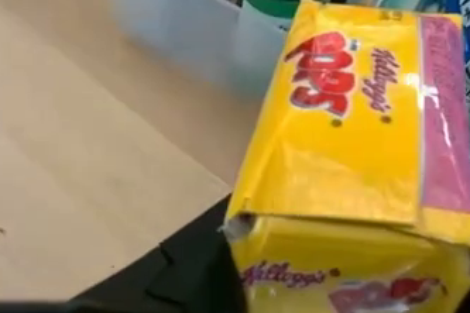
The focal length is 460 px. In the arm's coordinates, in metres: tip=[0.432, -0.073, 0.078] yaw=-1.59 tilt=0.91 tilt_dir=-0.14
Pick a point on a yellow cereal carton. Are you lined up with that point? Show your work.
Yellow cereal carton: at (360, 150)
Spot straight below the gripper: (338, 210)
Error right in the picture ≈ -0.005 m (measured in the arm's xy plane; from this camera angle, the point appears right of the landing spot)
Error up in the picture ≈ -0.003 m
Picture right, in the arm's axes = (cos(yaw), sin(yaw)) = (cos(-1.59), sin(-1.59)) = (-0.019, -1.000)
Picture up, in the arm's axes = (-sin(yaw), cos(yaw)) = (1.000, -0.019)
Move = error right × picture right + error up × picture up = -0.005 × (-0.019, -1.000) + (-0.003) × (1.000, -0.019) = (-0.003, 0.005) m
New position = tip + move = (0.432, -0.073) + (-0.003, 0.005) = (0.429, -0.068) m
Length of the move = √((-0.003)² + 0.005²) = 0.006 m
Lined up (within 0.02 m)? 0.006 < 0.02, so yes
